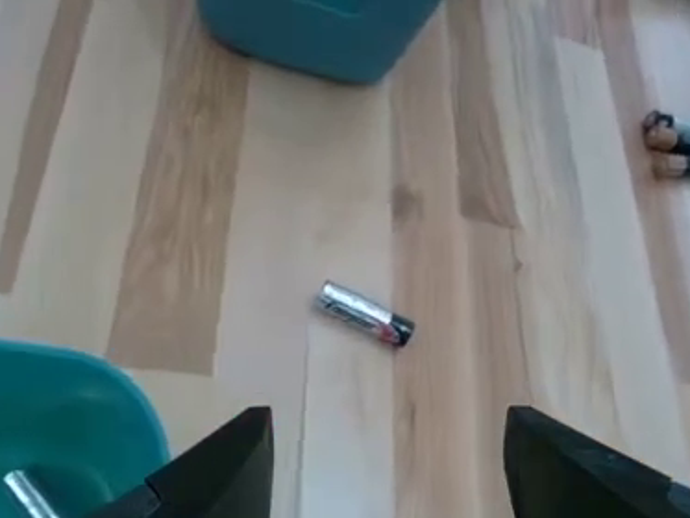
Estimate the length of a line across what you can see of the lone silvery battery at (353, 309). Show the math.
Physical size ≈ 4.9 cm
Opposite edges: (320, 292), (409, 337)
Apparent size = √((409 - 320)² + (337 - 292)²) = 100 px
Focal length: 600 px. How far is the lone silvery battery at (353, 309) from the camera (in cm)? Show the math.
Depth = focal length × physical size / apparent size = 600 × 4.9 / 100 = 29.4 cm
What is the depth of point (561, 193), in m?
0.382
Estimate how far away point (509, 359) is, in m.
0.320
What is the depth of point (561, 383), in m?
0.323
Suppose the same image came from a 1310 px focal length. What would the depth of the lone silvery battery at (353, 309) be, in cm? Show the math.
Depth = focal length × physical size / apparent size = 1310 × 4.9 / 100 = 64.2 cm
